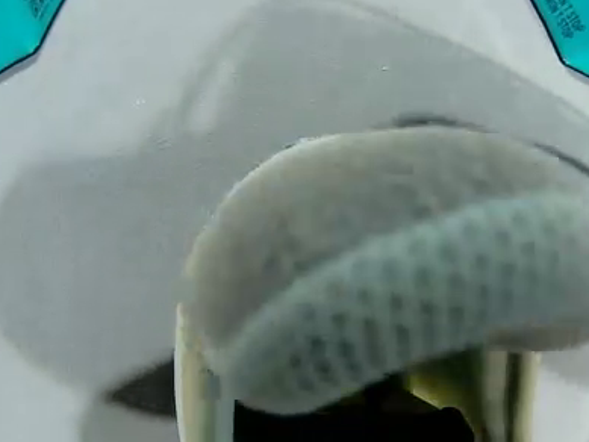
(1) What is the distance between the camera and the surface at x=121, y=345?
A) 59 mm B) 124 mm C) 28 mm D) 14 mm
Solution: B
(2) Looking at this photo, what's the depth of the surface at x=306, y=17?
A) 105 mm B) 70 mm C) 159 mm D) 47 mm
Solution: C
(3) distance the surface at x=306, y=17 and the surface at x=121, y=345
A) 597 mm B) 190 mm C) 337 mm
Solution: B
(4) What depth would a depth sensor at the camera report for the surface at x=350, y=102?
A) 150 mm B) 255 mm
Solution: A
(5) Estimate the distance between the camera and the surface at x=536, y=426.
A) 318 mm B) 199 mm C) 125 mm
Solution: C
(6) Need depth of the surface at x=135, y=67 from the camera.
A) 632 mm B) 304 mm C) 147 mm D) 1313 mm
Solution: C
